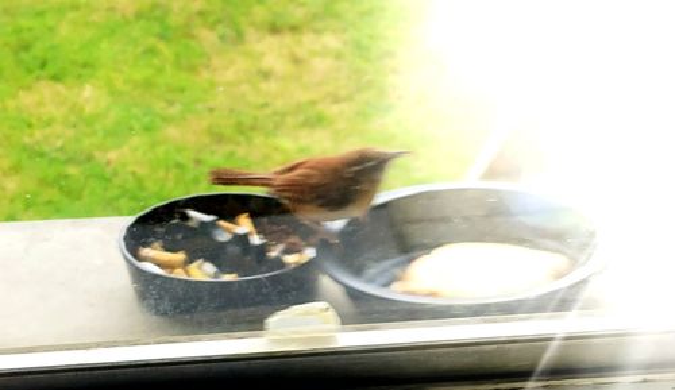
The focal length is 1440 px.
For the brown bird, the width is 4.1 centimetres.
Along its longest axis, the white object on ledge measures 4.7 centimetres.
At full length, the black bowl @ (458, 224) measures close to 18.9 centimetres.
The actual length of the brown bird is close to 12.8 centimetres.
